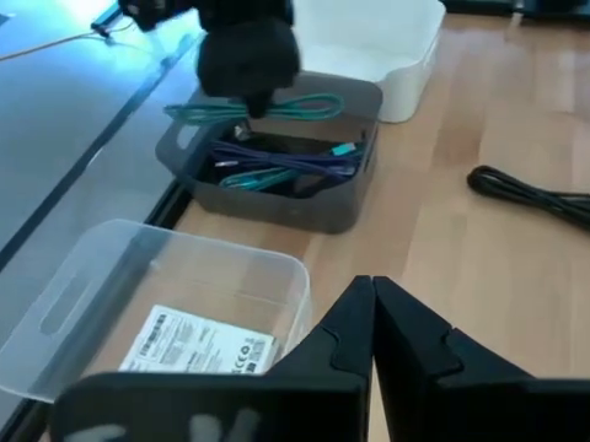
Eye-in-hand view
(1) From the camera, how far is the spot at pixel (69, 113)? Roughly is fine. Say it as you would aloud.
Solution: Two thousand one hundred sixty-two millimetres.
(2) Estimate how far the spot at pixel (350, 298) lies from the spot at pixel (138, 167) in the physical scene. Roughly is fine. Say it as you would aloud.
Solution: One thousand eight hundred ninety-six millimetres.
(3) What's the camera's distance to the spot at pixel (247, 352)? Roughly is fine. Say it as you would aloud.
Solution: Three hundred fourteen millimetres.
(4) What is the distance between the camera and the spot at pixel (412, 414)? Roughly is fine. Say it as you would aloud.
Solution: Seventy-three millimetres.
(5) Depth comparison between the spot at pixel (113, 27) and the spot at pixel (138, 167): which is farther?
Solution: The spot at pixel (113, 27).
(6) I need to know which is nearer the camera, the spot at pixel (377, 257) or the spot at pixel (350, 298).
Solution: The spot at pixel (350, 298).
